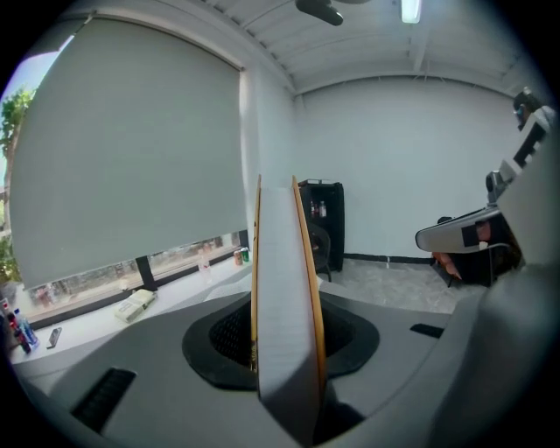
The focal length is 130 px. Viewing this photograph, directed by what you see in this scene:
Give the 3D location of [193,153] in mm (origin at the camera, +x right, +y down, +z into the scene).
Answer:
(-604, -503, 766)

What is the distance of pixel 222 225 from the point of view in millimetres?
1004

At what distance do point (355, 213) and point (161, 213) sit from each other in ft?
6.798

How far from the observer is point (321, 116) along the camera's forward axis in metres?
1.661

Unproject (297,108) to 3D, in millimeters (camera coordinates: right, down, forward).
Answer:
(293, -1970, 1803)

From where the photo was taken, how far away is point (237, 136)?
107.8cm

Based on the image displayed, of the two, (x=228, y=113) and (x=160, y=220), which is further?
(x=228, y=113)

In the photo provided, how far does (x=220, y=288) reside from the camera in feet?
2.180

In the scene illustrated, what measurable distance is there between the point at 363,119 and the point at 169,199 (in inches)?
93.64

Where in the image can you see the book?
[284, 315]

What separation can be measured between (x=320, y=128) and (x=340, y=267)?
203.1 cm

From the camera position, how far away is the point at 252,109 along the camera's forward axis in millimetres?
1037

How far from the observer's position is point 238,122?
106.8 cm

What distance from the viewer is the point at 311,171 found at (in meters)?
1.927

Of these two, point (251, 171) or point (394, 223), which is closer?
point (251, 171)

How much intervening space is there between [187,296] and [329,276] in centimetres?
97.6

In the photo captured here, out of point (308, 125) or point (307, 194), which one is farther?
point (308, 125)

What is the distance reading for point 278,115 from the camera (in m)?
1.358
